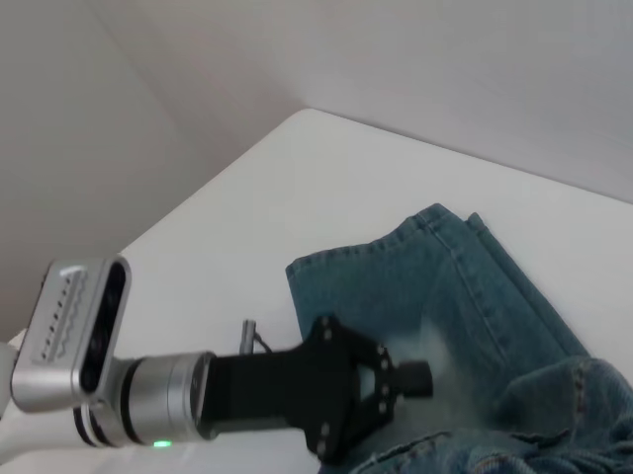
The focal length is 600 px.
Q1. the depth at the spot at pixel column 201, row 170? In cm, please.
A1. 183.0 cm

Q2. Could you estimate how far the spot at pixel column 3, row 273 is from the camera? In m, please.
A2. 1.626 m

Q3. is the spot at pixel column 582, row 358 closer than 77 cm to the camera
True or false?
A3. True

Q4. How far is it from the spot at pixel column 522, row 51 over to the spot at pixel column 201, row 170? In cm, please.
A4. 146.3 cm

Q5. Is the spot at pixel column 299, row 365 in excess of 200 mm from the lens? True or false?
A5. True

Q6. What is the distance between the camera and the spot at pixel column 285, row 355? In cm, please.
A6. 38.8 cm

